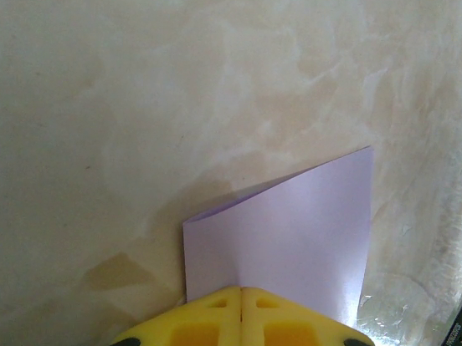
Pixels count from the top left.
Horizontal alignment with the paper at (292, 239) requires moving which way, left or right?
Right.
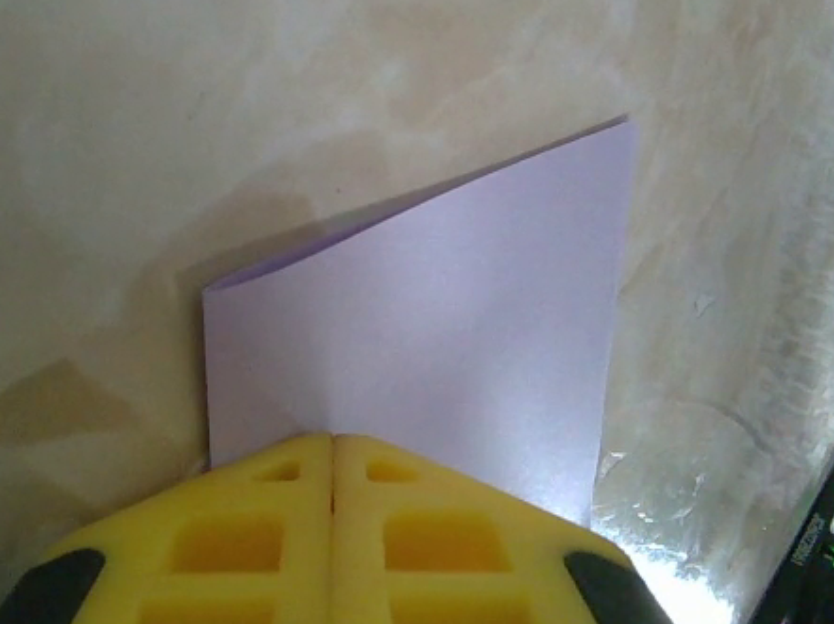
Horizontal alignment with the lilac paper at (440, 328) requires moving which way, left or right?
Right.
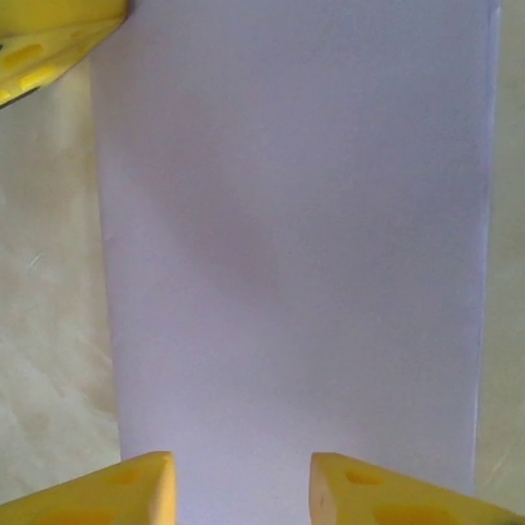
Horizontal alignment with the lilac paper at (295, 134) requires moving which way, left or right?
Right.
